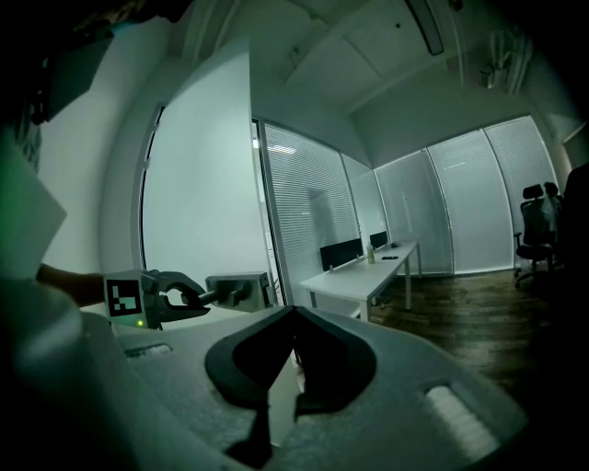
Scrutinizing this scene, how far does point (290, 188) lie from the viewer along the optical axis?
120.9 centimetres

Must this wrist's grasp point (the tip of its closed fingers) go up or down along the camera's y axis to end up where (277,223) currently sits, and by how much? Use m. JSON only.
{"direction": "up", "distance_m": 0.138}

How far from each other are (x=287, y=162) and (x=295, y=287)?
3.734 feet

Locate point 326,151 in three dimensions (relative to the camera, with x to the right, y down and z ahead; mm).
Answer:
(403, -1079, 1620)

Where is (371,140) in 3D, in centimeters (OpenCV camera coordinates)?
(156.4, -193.3, 231.2)

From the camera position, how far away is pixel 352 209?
174.4 centimetres

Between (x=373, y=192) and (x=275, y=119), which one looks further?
(x=373, y=192)

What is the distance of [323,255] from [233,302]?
3.605 ft

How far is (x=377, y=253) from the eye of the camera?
5.337 feet

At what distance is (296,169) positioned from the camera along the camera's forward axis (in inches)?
50.43

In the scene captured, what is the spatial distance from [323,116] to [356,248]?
6.702 ft

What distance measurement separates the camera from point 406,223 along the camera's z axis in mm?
2132

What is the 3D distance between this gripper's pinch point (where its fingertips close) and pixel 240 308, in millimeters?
178

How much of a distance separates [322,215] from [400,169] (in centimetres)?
207.6

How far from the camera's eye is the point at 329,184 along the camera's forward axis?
60.59 inches

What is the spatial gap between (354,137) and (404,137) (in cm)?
94.8

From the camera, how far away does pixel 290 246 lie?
1133mm

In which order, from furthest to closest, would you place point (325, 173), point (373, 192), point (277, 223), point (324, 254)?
point (373, 192), point (325, 173), point (324, 254), point (277, 223)

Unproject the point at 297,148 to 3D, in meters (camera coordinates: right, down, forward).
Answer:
(0.026, -0.911, 1.332)

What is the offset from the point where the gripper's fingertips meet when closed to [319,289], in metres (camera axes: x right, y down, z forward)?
(0.175, 0.327, 0.798)

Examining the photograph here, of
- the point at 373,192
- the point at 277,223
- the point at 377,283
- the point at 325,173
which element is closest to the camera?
the point at 377,283

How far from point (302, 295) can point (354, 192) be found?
1540 mm

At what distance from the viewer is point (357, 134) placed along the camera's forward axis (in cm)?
238.9

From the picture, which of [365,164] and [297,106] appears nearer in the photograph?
[297,106]

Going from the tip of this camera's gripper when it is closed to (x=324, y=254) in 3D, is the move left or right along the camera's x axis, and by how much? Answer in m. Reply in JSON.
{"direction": "right", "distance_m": 0.280}

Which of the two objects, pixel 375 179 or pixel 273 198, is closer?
pixel 273 198

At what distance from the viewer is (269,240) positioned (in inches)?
41.01
